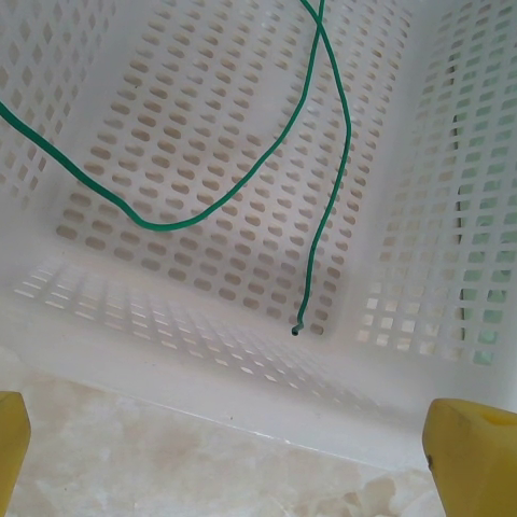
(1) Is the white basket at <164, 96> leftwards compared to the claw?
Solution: yes
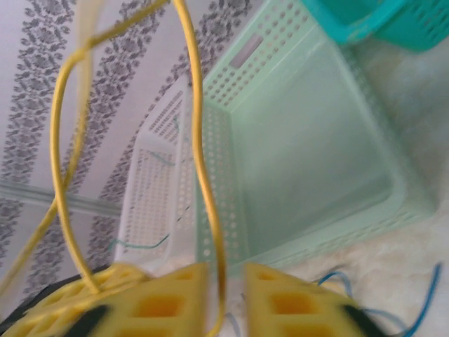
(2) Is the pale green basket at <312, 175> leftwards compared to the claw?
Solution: no
